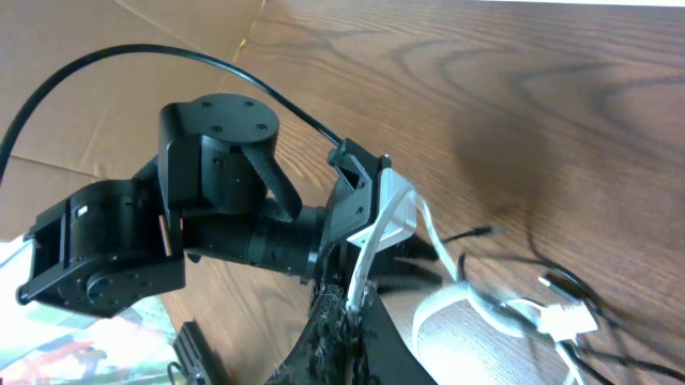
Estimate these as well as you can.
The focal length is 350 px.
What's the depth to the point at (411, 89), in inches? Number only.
20.5

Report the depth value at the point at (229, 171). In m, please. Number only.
0.217

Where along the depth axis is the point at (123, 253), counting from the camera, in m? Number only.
0.209

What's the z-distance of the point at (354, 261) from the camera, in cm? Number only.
24.8

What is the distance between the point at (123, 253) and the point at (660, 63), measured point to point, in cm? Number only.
49.0

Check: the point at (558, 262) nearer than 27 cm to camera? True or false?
False

